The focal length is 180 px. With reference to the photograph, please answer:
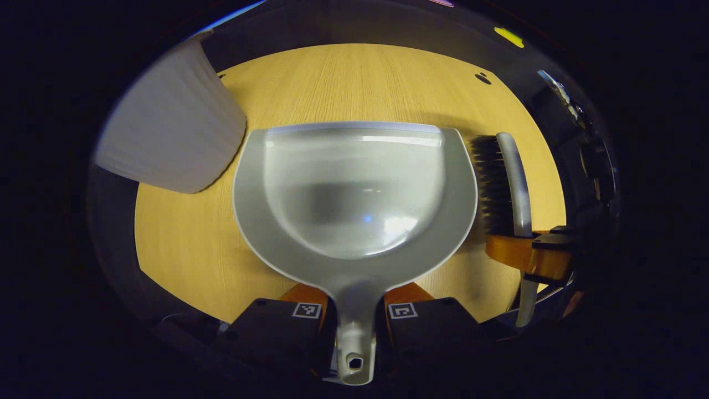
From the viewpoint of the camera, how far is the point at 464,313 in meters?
0.058

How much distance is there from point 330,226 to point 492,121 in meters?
0.260

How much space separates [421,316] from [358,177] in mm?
121

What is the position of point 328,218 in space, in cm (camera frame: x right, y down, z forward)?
(-2.0, 1.5, 14.2)

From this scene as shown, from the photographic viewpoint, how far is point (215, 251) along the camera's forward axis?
141 millimetres

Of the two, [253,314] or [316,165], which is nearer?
[253,314]

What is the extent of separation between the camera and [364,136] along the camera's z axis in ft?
0.461

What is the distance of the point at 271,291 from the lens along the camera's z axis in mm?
136

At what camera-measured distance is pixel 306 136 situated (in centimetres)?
13.9

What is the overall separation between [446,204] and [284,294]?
5.70 inches

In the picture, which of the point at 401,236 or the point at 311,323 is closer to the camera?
the point at 311,323

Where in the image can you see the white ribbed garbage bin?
[166,132]

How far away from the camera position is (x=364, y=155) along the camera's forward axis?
14.4 centimetres

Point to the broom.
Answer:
(507, 183)

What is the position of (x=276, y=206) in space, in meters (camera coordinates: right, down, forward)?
(-0.067, 0.004, 0.142)

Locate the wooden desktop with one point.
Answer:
[343, 82]

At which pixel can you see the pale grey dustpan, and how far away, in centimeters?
(355, 188), 14.5 centimeters

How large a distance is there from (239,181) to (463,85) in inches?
12.79

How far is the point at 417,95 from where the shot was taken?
16.5 centimetres

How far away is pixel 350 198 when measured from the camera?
0.473 ft
